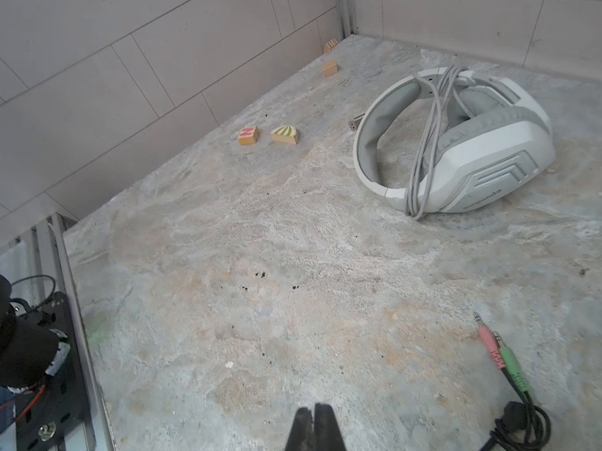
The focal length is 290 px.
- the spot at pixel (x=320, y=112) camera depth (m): 0.545
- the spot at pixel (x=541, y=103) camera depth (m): 0.403
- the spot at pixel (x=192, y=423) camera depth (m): 0.271
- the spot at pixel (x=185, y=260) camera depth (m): 0.408
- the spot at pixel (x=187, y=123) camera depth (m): 0.642
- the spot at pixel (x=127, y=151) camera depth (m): 0.599
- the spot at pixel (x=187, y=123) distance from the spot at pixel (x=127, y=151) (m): 0.126
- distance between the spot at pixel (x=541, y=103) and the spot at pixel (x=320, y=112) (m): 0.328
